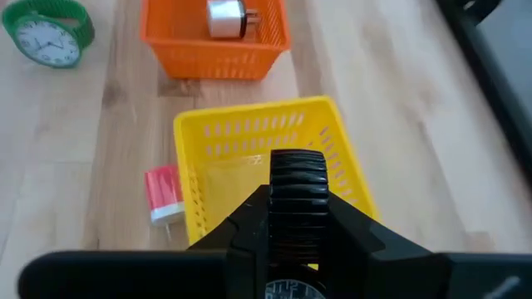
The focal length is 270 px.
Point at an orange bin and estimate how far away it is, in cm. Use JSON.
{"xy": [215, 64], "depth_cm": 22.7}
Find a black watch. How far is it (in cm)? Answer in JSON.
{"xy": [297, 187], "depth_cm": 9.2}
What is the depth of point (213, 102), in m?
0.244
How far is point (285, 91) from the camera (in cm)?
26.4
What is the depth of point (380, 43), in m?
0.316
